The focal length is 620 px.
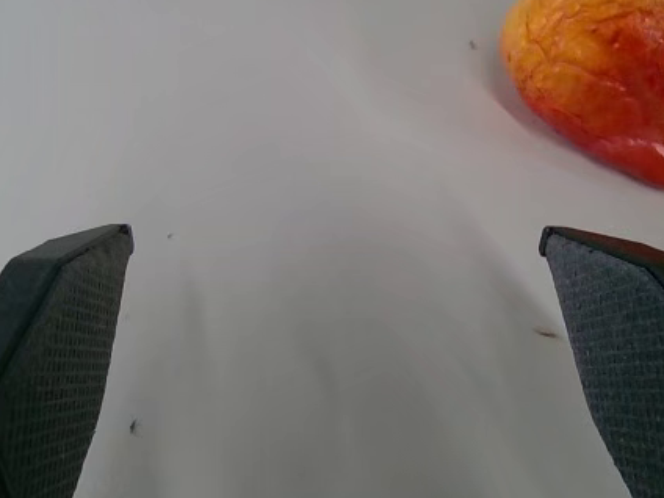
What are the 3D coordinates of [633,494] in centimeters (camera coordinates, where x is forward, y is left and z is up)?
(8.3, -3.8, -3.1)

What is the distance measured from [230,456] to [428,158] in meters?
0.104

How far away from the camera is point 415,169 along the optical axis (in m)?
0.180

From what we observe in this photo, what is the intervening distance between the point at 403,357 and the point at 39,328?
87mm

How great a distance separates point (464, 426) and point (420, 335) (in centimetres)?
2.2

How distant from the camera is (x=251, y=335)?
0.139 meters

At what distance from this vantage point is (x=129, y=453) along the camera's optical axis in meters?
0.119

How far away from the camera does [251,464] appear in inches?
4.74

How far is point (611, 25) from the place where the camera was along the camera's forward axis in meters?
0.166

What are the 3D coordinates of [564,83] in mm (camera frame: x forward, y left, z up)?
(178, -66, 47)

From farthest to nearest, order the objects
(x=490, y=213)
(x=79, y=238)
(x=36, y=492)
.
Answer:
(x=490, y=213), (x=79, y=238), (x=36, y=492)

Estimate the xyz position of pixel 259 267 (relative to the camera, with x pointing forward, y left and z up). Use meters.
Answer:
(0.152, 0.018, -0.004)

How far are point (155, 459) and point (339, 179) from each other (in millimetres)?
90

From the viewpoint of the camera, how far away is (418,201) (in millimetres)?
171

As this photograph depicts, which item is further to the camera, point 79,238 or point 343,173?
point 343,173

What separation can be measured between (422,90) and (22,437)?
17.2 cm

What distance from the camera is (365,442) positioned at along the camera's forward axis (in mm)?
125

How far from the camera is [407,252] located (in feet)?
0.520

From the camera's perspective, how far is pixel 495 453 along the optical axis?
0.123m

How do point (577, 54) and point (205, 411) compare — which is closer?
point (205, 411)

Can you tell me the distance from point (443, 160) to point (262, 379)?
0.088 m

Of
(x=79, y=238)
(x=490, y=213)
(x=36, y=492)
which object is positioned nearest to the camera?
(x=36, y=492)
